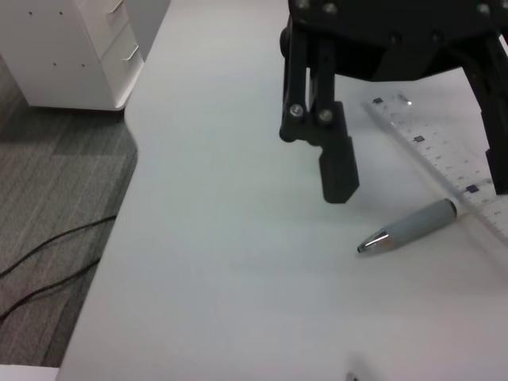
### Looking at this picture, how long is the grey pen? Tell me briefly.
Around 2.2 inches, longest side.

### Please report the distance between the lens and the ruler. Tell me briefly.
Roughly 10.4 inches from the viewpoint.

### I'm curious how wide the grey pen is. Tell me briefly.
Best guess: 0.5 inches.

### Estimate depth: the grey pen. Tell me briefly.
Maybe 9.8 inches.

